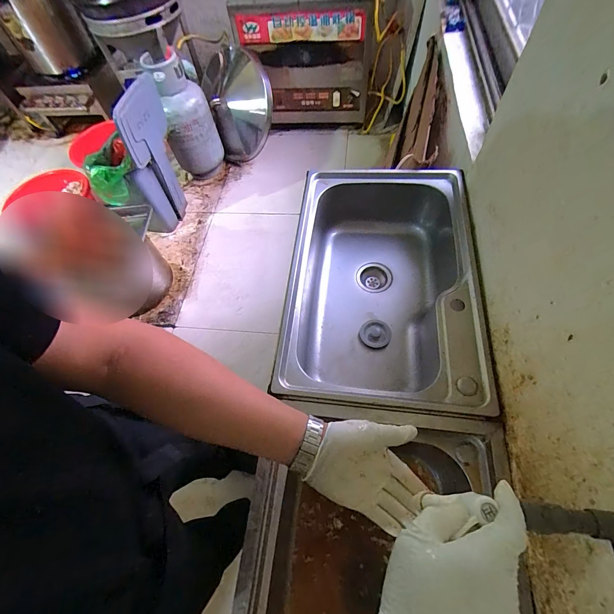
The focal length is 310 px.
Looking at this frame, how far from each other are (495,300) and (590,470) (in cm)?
34.2

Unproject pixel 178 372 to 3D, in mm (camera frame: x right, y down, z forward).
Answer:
(-136, 69, 331)

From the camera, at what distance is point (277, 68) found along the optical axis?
1905 millimetres

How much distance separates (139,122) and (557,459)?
5.815 feet

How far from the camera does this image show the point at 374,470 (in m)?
0.398

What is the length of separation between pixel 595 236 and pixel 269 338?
127.2 cm

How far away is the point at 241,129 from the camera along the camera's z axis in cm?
208.6

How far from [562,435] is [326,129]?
7.293 ft

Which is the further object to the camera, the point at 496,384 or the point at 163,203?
the point at 163,203

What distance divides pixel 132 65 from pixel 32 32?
1.685 ft

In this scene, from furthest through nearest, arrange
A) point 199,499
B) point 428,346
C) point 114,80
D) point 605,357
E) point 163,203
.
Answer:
1. point 114,80
2. point 163,203
3. point 199,499
4. point 428,346
5. point 605,357

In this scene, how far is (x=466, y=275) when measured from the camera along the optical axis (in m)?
0.735

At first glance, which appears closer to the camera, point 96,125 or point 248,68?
point 248,68

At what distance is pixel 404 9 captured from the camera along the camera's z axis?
1.765 meters

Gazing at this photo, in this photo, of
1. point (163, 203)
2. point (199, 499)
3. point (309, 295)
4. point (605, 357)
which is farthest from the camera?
point (163, 203)

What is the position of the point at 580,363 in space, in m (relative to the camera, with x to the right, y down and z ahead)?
(0.351, 0.073, 0.402)

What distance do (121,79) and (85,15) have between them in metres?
0.323

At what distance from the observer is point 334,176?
94.2 centimetres

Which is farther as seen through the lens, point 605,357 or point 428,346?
point 428,346

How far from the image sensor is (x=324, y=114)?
2153 mm

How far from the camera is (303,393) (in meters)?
0.635

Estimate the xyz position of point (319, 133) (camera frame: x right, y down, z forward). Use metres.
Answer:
(0.086, -1.184, 2.136)

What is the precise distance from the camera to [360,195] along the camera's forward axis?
0.975 metres
